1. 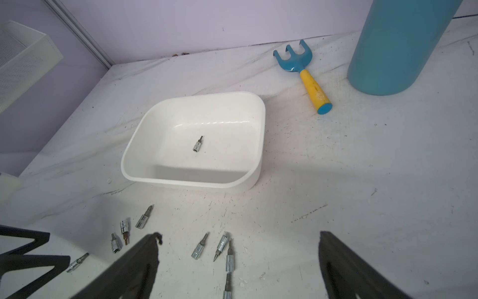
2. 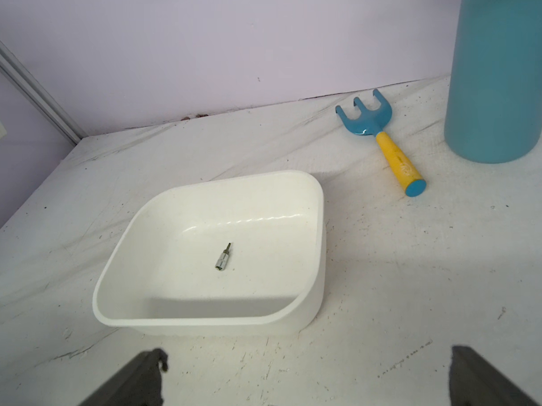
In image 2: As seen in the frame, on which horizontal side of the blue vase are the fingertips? Left.
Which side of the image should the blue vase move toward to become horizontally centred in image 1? Left.
